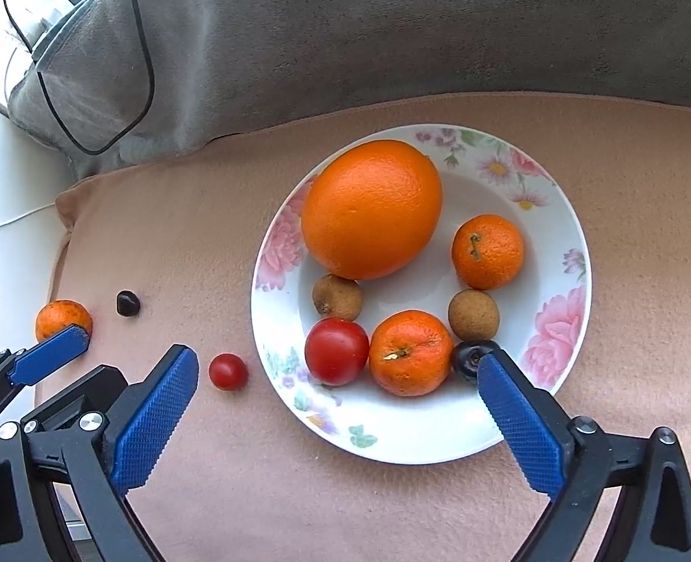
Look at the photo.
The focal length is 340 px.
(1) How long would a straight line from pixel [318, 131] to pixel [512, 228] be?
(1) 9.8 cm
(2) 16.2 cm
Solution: (2) 16.2 cm
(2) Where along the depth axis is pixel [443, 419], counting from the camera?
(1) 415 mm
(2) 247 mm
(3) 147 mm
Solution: (3) 147 mm
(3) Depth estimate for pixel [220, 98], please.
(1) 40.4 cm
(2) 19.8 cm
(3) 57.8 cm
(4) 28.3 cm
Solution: (2) 19.8 cm
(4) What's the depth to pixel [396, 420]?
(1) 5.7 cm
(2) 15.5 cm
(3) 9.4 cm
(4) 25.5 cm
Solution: (2) 15.5 cm
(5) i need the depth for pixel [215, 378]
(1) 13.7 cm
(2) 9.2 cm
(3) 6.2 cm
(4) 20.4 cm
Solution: (4) 20.4 cm
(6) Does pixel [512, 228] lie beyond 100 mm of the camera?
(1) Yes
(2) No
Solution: (1) Yes
